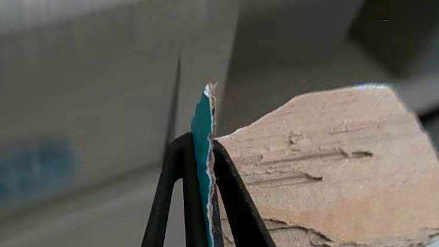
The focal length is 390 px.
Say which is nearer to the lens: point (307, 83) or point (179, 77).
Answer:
point (179, 77)
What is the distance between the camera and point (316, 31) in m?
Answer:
0.751
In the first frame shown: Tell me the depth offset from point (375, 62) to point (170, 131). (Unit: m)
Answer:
-0.445
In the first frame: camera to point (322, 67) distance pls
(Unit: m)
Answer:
0.832
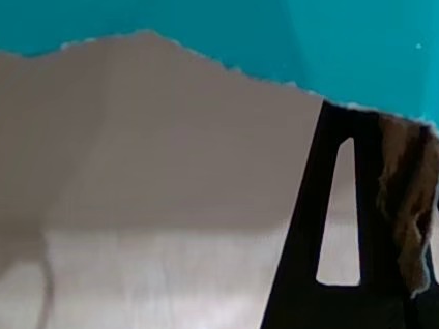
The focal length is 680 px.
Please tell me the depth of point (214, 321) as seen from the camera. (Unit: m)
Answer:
0.737
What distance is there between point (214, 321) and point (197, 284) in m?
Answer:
0.043
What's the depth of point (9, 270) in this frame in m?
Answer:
0.705
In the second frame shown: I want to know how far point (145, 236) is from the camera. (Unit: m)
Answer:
0.738
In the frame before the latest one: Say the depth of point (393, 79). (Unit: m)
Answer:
0.830
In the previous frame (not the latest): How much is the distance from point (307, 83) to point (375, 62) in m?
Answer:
0.165
